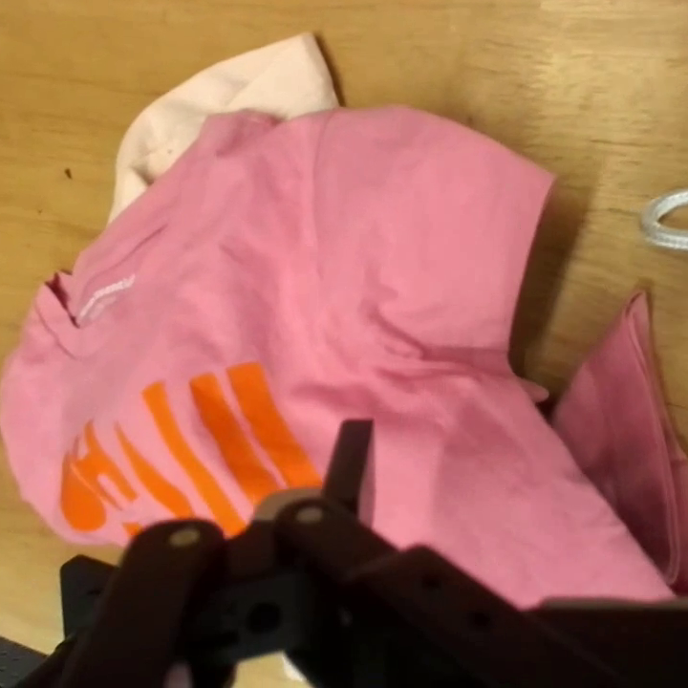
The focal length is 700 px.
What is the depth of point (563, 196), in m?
0.261
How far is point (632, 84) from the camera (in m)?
0.244
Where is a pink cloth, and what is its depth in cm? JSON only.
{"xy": [290, 292], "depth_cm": 24.2}
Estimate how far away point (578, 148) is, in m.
0.255
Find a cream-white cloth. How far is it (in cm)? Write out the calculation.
Pixel: (273, 79)
Edge pixels: (115, 166), (324, 60)
Span in the image = √((324 - 115)² + (166 - 60)²) = 234 px
True span ≈ 9.8 cm
Depth = focal length × true span / span in the image = 700 × 9.8 / 234 = 29.3 cm
